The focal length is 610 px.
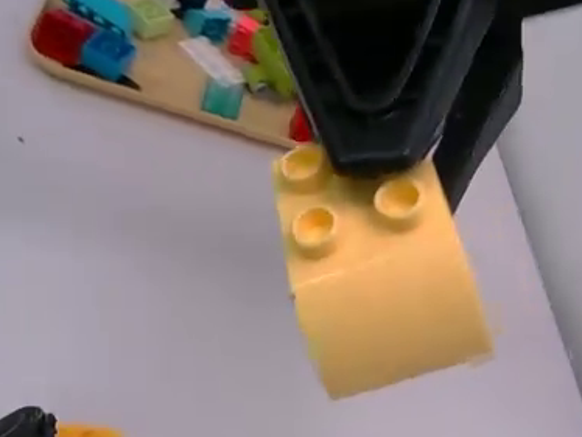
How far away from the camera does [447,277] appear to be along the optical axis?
0.102 meters

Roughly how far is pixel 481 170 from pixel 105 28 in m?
0.416

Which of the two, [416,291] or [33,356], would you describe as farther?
[33,356]

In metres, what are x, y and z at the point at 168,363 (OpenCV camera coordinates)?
(-0.075, 0.090, 0.386)

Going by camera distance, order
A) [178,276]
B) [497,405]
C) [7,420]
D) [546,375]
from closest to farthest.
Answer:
[7,420] → [178,276] → [497,405] → [546,375]

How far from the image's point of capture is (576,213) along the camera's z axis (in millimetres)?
609

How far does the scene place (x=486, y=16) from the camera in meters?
0.128

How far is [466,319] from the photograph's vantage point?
0.102 m

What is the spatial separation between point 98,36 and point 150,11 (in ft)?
0.261

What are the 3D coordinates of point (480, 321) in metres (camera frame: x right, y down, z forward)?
(0.032, 0.018, 0.102)

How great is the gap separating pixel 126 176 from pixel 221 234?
0.268 ft

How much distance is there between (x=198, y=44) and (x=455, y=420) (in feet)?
1.319

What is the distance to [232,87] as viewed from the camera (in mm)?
541

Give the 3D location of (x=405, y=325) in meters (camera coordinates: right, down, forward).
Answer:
(0.020, 0.019, 0.104)

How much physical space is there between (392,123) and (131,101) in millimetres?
437

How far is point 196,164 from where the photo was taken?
50.3 centimetres

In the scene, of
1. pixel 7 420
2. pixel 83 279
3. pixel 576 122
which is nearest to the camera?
pixel 7 420

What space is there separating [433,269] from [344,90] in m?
0.040

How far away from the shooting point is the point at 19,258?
0.391 meters

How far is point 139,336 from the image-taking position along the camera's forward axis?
0.390 meters

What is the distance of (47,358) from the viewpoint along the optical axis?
1.180 feet

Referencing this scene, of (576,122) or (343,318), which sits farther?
(576,122)

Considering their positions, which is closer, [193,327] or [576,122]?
[193,327]
